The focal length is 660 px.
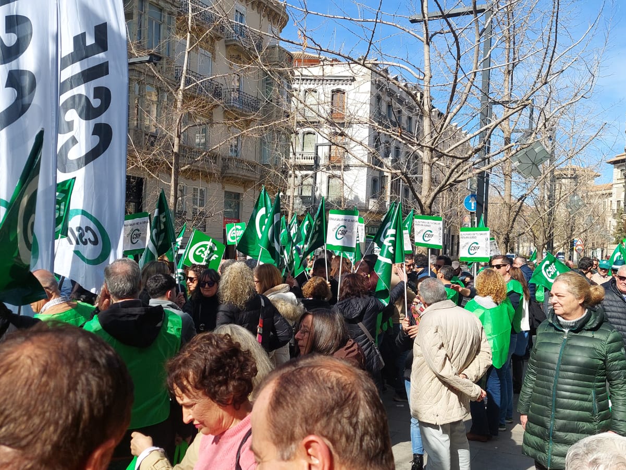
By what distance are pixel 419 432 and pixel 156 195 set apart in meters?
21.2

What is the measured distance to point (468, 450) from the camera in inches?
213

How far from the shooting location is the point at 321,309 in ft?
16.1

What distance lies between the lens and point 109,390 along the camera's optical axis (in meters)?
1.39

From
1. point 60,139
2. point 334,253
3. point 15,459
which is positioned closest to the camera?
point 15,459

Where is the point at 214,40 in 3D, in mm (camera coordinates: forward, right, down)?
(16700, -2518, -4965)

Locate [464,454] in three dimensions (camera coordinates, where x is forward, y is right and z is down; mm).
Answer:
(5373, 1222, 1772)

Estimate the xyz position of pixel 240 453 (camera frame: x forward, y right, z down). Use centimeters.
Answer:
(255, -28, 85)

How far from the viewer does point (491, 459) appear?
266 inches

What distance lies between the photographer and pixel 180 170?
1603 cm

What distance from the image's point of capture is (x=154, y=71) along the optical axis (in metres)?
13.7

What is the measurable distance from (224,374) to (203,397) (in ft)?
0.43

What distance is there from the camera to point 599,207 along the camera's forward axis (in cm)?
4963

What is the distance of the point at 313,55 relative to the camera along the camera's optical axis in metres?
9.87

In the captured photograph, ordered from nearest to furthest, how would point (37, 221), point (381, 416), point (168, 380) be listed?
point (381, 416)
point (168, 380)
point (37, 221)

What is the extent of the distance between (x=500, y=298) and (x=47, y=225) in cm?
479

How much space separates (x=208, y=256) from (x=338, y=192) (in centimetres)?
3901

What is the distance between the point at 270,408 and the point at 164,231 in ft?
23.1

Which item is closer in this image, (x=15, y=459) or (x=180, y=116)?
(x=15, y=459)

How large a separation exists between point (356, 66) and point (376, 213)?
29.1 metres

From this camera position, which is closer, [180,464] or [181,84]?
[180,464]

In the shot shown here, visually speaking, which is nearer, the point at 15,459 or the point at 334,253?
the point at 15,459

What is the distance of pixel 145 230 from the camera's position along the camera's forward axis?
7.99m
